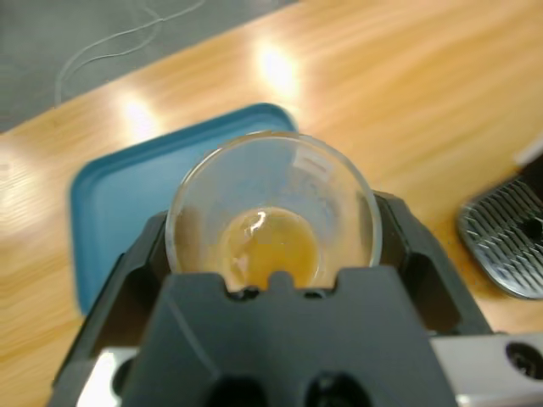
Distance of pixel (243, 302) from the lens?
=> 5.3 cm
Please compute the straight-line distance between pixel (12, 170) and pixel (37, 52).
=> 204.0 cm
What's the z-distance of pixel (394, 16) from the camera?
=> 30.3 cm
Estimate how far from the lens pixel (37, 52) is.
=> 153.8 cm
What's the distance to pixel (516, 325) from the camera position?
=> 18.6 cm
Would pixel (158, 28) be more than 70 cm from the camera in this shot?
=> yes
